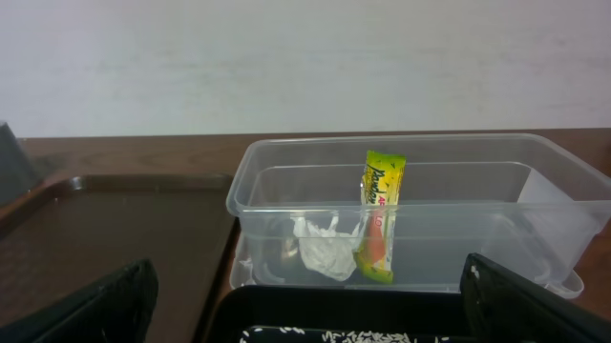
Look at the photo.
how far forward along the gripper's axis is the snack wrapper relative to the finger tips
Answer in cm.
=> 22.6 centimetres
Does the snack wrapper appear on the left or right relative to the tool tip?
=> Right
